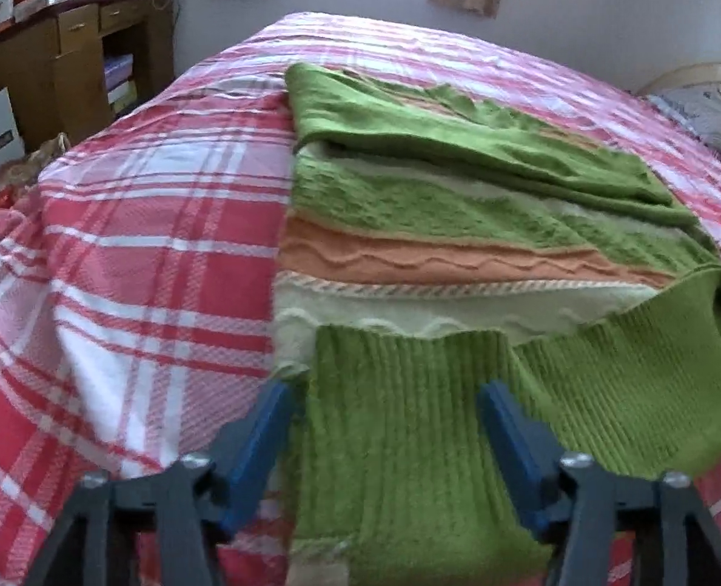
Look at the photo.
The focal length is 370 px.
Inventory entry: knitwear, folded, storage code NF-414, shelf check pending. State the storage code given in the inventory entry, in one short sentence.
The storage code is NF-414.

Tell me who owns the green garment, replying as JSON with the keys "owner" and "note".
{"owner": null, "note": "The photo does not show who owns the garment."}

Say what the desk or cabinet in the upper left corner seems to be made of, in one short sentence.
It seems to be made of brown wood or a wood-like material.

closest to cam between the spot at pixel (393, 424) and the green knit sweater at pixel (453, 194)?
The spot at pixel (393, 424)

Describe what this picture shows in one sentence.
A green knit garment with orange and cream bands lies partly folded on a red and white plaid bed, with two dark gripper fingers with blue pads in the foreground.

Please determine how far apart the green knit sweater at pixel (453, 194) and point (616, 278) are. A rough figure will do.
About 11 cm

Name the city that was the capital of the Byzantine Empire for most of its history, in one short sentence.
Constantinople was the capital of the Byzantine Empire for most of its history.

